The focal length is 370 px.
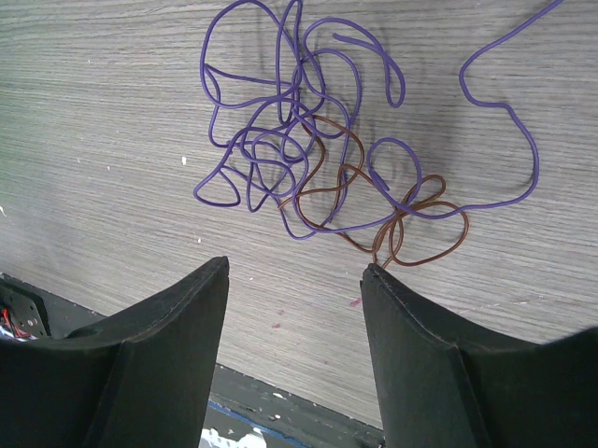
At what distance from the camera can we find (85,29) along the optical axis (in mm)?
240

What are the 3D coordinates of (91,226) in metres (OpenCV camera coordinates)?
(-0.189, 0.002, 0.329)

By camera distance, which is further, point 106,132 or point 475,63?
point 106,132

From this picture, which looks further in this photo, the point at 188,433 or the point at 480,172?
the point at 480,172

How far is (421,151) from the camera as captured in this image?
0.183 meters

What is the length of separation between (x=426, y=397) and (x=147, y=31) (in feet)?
0.799

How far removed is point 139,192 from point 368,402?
0.236 meters

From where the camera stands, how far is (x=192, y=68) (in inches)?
8.60

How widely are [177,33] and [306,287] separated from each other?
17.7 cm

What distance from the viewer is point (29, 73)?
28.1cm

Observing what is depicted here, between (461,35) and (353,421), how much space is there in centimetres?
27.3

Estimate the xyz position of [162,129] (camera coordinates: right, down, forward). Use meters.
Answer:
(-0.094, -0.064, 0.248)

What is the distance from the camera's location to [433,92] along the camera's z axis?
170mm

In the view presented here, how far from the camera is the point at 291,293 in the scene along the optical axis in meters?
0.259

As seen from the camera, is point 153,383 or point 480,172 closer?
point 153,383

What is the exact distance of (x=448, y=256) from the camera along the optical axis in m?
0.199

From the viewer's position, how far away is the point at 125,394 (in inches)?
2.49
